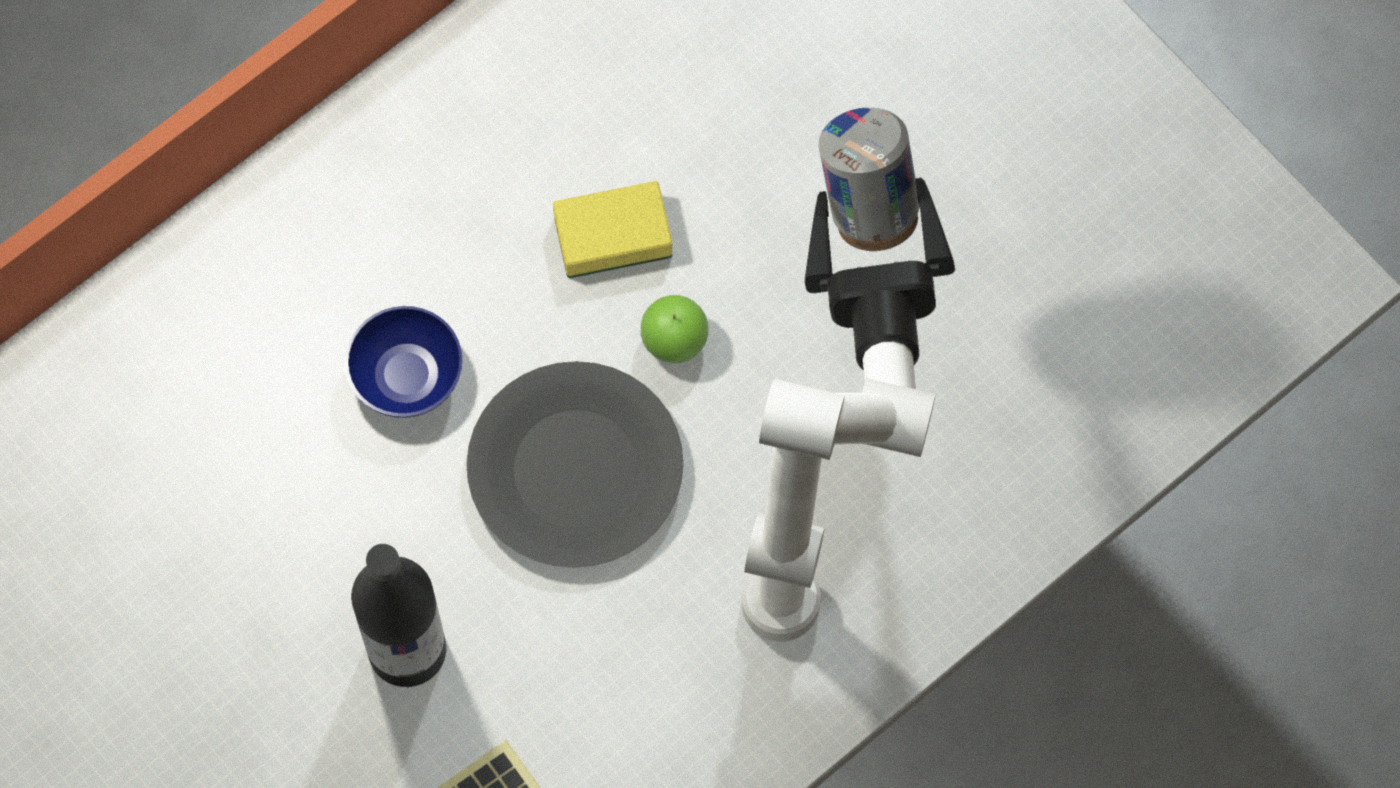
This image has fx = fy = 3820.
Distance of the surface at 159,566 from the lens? The estimated depth of the surface at 159,566 from the camera is 3.70 m.
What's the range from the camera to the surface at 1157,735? Relative to the camera, the surface at 1157,735 sits at a depth of 4.32 m.
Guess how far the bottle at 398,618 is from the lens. In this image, the depth of the bottle at 398,618 is roughly 3.47 m.
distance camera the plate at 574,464 The plate at 574,464 appears at a camera distance of 3.73 m.
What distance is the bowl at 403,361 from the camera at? From the lens, the bowl at 403,361 is about 3.77 m away.
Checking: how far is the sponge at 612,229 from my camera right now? The sponge at 612,229 sits 3.78 m from the camera.
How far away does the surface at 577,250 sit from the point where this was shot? Looking through the camera, the surface at 577,250 is about 3.77 m away.
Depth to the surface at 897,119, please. The distance from the camera to the surface at 897,119 is 3.52 m.
